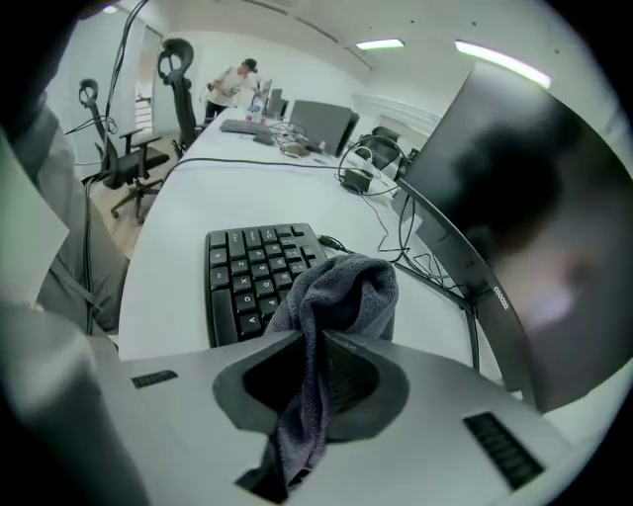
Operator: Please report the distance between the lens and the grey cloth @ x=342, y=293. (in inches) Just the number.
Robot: 3.9
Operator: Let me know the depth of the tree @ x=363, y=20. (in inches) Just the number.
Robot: Tree not visible.
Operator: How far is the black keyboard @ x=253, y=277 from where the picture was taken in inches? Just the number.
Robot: 5.4
